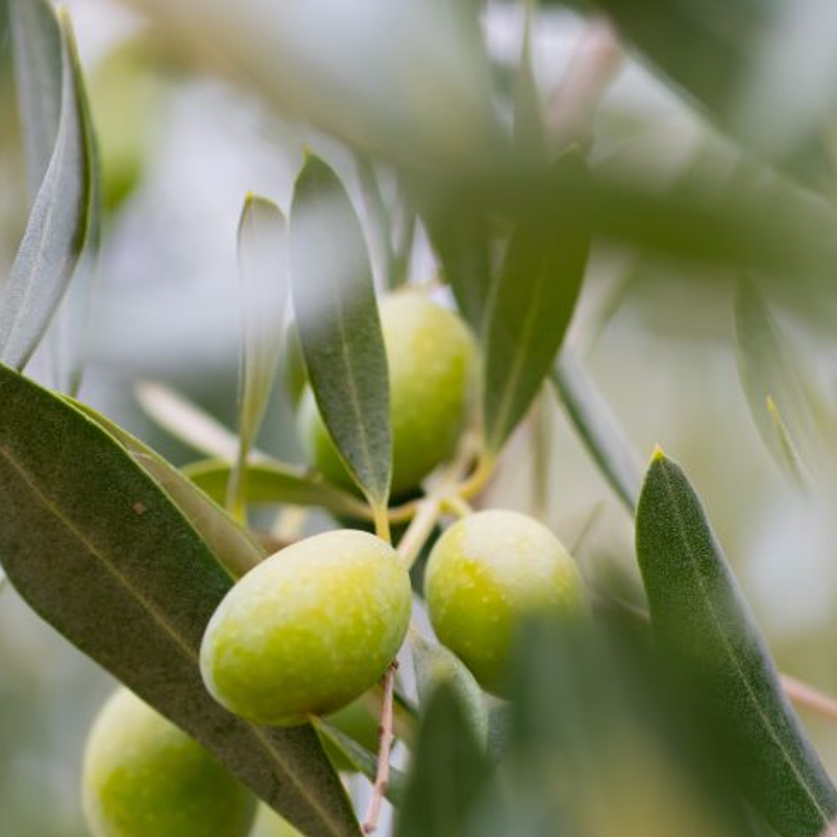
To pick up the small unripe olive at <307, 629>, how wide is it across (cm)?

1.3 cm

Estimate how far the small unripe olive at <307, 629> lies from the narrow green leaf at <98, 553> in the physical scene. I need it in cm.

2.2 cm

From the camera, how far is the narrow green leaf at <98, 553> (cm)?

19.6 cm

